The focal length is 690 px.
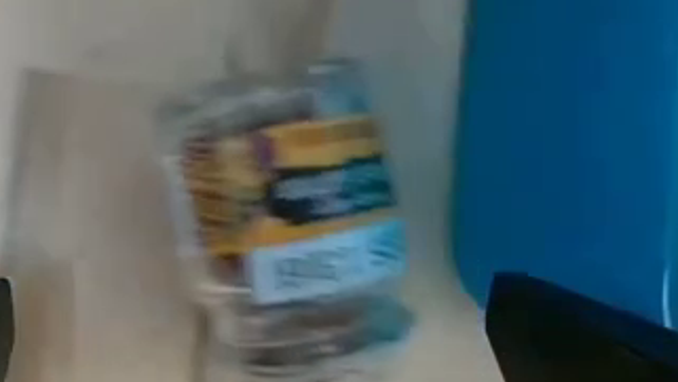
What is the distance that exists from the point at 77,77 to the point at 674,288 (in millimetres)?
147

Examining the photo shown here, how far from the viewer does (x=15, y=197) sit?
133mm

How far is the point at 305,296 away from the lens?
0.367ft

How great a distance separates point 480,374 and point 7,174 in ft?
0.372

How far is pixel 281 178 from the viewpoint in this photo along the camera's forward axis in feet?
0.366

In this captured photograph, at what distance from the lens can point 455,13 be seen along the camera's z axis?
0.547 ft

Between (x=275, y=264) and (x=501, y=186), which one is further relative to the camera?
(x=501, y=186)

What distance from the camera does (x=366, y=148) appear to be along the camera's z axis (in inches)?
4.62

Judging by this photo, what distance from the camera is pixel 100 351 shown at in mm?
137

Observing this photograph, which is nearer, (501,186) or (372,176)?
(372,176)

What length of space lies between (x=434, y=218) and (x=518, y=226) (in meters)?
0.031

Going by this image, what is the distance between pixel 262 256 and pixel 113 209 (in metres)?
0.045

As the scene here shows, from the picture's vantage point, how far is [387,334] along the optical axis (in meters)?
0.118

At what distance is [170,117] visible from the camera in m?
0.141

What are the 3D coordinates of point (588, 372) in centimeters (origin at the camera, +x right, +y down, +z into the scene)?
(3.2, 2.4, 9.8)

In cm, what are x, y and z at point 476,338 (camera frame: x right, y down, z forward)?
(3.0, 3.4, 16.4)

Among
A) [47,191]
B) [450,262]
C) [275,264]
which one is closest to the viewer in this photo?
[275,264]
